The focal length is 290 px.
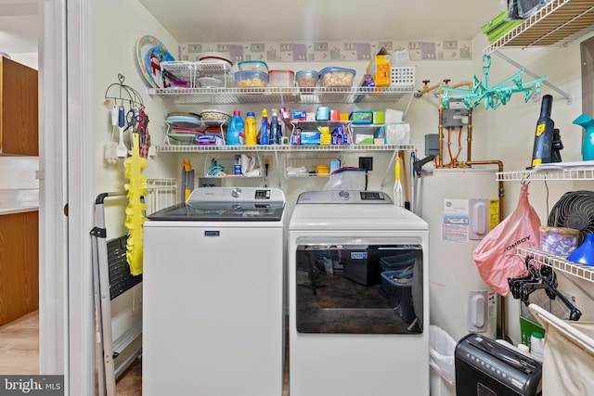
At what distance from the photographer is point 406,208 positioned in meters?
2.18

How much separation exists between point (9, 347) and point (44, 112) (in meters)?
1.80

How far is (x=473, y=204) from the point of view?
1736mm

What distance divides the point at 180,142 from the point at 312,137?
1.03 m

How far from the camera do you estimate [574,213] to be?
122 cm

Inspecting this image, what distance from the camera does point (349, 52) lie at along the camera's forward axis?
2400 millimetres

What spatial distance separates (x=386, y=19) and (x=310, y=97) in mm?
768

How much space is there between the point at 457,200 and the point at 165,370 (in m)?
1.92

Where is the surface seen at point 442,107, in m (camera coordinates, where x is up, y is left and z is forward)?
(0.66, -1.06, 2.07)

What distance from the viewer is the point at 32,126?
8.35ft

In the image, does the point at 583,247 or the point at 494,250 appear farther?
the point at 494,250

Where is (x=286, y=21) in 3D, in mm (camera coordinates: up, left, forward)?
(1304, 79, 2111)

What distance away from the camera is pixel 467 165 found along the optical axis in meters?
1.93

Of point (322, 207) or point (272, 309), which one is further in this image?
point (322, 207)

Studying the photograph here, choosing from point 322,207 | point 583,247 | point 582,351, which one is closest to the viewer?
point 582,351

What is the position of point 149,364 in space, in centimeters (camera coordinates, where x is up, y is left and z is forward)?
(-88, 77, 150)

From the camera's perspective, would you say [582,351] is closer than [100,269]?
Yes

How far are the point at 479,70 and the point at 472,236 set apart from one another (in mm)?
1414

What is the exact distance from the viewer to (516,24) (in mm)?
1313

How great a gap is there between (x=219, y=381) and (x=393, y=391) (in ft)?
2.99

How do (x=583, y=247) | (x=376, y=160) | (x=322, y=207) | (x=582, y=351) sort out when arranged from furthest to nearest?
1. (x=376, y=160)
2. (x=322, y=207)
3. (x=583, y=247)
4. (x=582, y=351)

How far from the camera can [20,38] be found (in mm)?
2654

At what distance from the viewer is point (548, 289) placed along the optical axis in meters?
1.17
